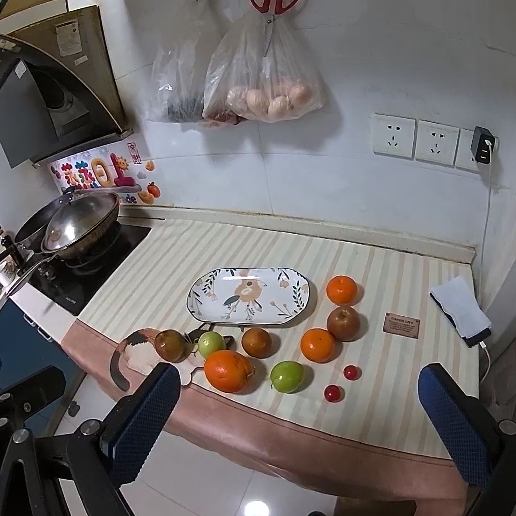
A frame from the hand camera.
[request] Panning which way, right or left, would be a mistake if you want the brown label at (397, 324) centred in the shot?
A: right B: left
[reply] B
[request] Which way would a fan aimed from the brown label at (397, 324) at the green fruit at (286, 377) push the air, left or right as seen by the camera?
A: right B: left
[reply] B
